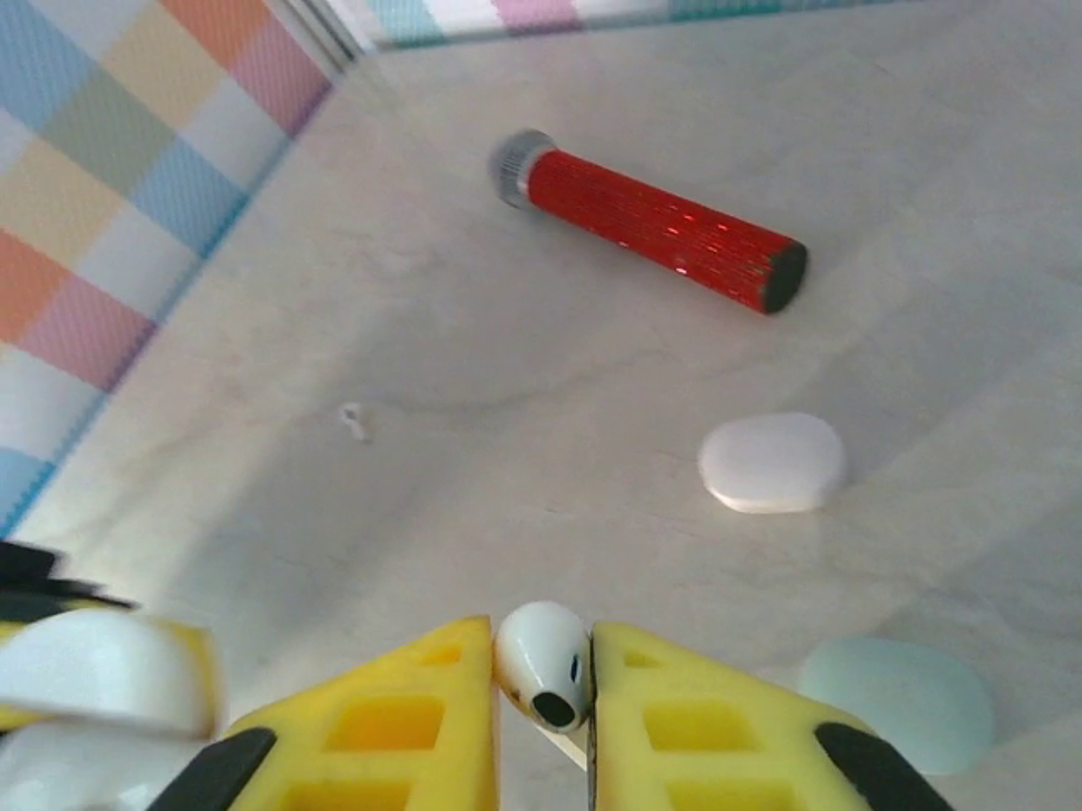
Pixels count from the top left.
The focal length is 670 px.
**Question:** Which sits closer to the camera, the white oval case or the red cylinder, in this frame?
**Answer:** The white oval case.

